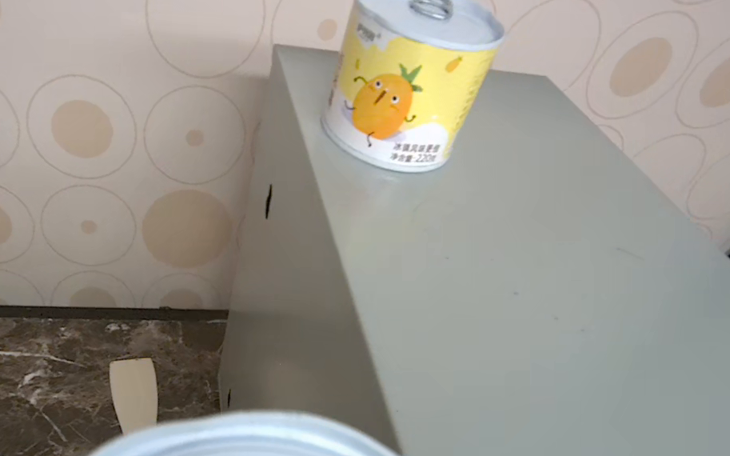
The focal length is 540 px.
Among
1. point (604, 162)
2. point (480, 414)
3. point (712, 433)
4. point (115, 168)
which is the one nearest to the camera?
point (480, 414)

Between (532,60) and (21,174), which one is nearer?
(21,174)

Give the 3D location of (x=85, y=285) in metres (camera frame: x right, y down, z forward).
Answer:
(-0.345, 0.064, 0.605)

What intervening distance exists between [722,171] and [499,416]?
28.15 inches

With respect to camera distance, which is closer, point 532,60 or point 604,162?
point 604,162

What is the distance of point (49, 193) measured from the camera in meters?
0.525

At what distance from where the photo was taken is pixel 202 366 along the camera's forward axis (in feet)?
1.912

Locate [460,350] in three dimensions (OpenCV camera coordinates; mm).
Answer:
(34, 45, 212)

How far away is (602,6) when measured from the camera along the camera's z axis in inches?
23.86

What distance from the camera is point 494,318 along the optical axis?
0.232m

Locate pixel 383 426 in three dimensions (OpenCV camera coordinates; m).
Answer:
(0.005, 0.063, 0.181)

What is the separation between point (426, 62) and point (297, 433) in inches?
8.39

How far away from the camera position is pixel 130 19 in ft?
1.521

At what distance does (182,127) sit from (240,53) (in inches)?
3.52

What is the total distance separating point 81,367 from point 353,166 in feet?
1.371

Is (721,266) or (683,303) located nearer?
(683,303)

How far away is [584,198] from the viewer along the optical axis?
13.07 inches

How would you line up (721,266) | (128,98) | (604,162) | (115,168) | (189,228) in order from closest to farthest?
(721,266), (604,162), (128,98), (115,168), (189,228)

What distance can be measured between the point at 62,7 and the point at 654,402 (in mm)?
483

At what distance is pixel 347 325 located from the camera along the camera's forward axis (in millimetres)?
218

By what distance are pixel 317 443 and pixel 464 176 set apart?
24.5 centimetres

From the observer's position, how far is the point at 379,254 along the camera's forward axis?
242 mm

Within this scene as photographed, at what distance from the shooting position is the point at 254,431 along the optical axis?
3.21 inches
